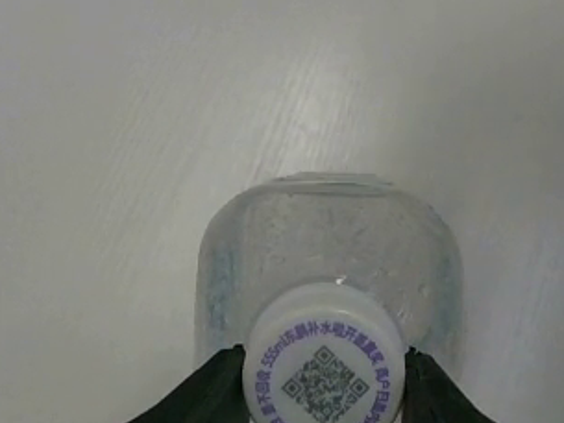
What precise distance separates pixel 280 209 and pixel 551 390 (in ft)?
0.999

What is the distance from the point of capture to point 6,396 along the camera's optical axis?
1.282 feet

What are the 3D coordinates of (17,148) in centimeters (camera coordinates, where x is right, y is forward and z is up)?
(-15.0, 43.4, 3.5)

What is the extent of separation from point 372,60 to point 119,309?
218 mm

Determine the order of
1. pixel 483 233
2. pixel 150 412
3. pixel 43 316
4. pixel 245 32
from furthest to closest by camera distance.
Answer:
pixel 245 32, pixel 483 233, pixel 43 316, pixel 150 412

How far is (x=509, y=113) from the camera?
459 millimetres

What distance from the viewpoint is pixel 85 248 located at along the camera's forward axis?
418 millimetres

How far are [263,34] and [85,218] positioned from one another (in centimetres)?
15.7

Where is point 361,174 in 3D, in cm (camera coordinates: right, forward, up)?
(4.9, 44.0, 2.2)

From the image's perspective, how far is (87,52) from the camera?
45.5 centimetres

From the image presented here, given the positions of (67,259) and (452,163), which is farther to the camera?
(452,163)

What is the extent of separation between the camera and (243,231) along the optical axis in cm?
16.6

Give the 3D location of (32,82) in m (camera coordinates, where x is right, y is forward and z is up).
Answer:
(-0.145, 0.447, 0.074)

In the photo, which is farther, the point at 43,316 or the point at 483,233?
the point at 483,233

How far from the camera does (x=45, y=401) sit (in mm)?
391

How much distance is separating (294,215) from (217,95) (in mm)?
297

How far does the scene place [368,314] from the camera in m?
0.125

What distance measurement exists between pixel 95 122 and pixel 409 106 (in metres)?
0.189

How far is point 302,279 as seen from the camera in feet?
0.488

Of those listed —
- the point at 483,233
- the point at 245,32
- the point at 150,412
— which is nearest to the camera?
the point at 150,412

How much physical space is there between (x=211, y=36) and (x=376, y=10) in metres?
0.106

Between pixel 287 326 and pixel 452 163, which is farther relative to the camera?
pixel 452 163

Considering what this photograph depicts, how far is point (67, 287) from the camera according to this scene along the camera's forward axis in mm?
410
